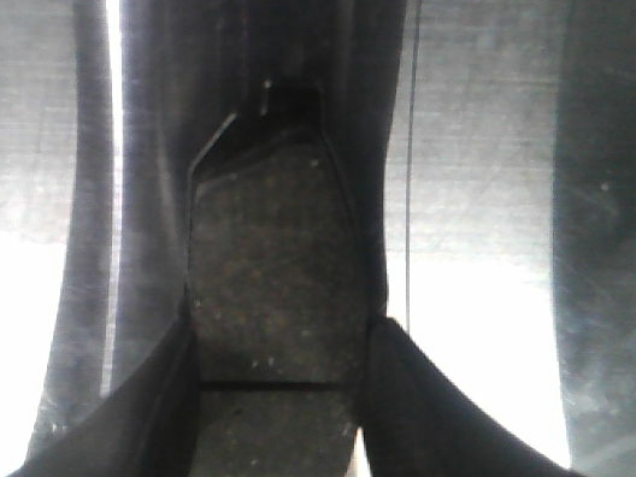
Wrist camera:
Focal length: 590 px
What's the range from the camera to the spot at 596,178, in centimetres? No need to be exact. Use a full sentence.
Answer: Looking through the camera, the spot at 596,178 is about 13cm away.
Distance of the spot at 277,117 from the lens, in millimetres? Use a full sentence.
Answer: Seen from the camera, the spot at 277,117 lies at a depth of 116mm.
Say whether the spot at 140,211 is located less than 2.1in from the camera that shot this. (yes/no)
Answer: No
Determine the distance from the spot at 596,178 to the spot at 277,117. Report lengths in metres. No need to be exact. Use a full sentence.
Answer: The spot at 596,178 and the spot at 277,117 are 0.07m apart.
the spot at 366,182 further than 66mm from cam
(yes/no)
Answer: Yes
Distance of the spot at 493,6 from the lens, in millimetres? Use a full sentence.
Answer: The estimated depth of the spot at 493,6 from the camera is 114mm.
